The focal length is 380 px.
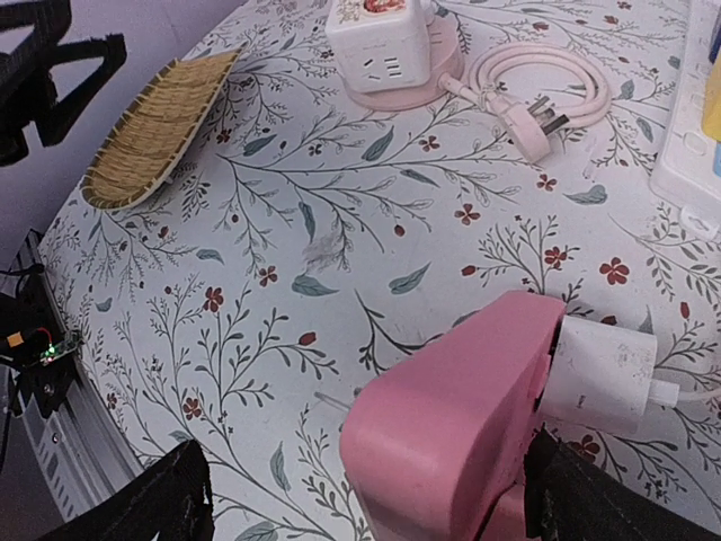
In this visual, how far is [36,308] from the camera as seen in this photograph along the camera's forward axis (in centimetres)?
30.5

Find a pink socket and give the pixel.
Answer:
(451, 417)

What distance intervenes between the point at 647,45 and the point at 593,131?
13.3 centimetres

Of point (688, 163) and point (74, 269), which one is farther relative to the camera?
point (74, 269)

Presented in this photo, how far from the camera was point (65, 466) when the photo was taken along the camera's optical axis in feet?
0.79

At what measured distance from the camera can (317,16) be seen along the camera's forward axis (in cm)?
37.5

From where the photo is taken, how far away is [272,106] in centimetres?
32.2

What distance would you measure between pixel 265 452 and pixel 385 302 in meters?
0.11

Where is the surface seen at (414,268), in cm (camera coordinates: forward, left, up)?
(21.8, -2.9, 0.0)

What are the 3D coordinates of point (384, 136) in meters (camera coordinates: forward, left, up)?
(0.265, -0.016, 0.094)

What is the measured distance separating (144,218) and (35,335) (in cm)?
16.9

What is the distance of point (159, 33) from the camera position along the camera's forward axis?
0.45 metres

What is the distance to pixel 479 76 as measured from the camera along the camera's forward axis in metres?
0.25

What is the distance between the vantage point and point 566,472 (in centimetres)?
7.2

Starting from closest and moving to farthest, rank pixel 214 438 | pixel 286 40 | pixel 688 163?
pixel 688 163, pixel 214 438, pixel 286 40

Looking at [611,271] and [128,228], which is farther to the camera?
[128,228]

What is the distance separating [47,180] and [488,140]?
1.897ft

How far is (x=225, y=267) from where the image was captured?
10.36 inches

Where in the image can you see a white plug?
(603, 372)
